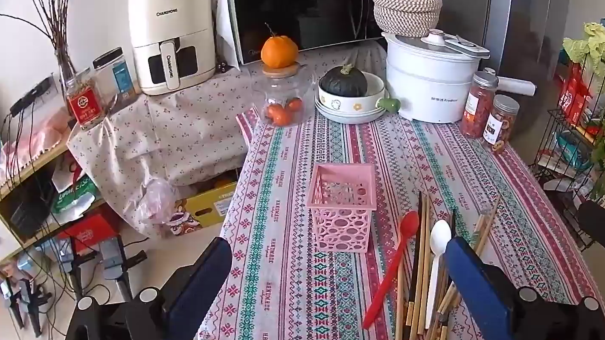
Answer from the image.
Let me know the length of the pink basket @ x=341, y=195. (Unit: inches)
4.6 in
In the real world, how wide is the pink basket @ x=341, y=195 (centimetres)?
7.3 cm
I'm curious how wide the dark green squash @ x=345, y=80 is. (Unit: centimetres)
10.2 cm
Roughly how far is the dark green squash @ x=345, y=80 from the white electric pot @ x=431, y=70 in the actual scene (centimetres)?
18.0 cm
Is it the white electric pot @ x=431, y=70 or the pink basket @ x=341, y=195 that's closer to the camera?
The pink basket
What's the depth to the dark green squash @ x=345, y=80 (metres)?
0.538 m
